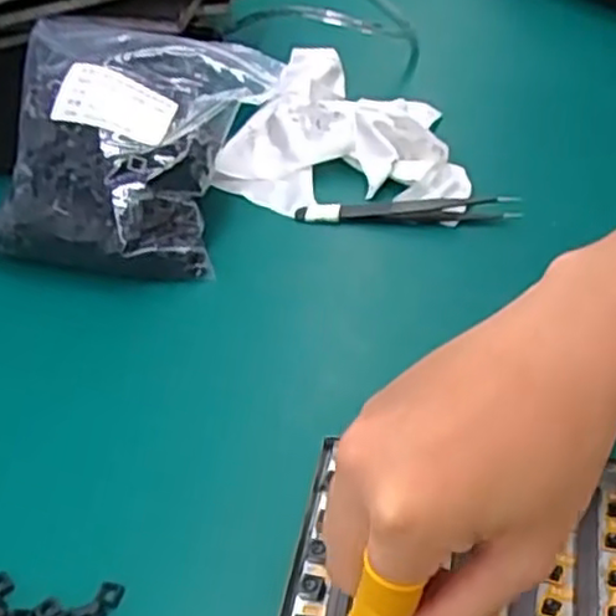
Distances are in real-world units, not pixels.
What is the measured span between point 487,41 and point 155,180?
310mm

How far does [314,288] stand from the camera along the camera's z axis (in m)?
0.428

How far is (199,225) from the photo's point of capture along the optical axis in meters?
0.464

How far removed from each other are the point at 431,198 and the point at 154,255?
0.157 metres

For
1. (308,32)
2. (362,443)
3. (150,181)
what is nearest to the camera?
(362,443)

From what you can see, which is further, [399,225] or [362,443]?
[399,225]

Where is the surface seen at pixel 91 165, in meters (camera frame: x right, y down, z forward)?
(-0.109, -0.071, 0.441)

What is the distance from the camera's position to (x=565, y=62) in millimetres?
589

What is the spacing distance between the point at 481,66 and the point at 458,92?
0.026m

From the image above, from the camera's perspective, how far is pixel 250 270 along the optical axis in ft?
1.474

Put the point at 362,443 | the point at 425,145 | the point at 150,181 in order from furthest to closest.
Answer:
the point at 425,145
the point at 150,181
the point at 362,443

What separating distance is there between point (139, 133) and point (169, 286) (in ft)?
0.268

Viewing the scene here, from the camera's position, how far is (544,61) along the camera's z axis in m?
0.595

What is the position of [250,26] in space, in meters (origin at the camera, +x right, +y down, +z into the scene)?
(-0.037, -0.200, 0.612)

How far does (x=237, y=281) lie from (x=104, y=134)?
0.101m

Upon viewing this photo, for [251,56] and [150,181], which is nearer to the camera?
[150,181]

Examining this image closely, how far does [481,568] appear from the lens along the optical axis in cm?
22.9

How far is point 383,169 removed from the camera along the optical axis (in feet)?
1.594

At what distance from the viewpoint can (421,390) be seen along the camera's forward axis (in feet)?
0.788

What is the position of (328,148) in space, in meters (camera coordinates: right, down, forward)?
(0.015, -0.095, 0.501)

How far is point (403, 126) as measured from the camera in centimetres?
48.5

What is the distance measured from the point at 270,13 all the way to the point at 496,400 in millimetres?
448

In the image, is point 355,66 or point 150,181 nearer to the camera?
point 150,181
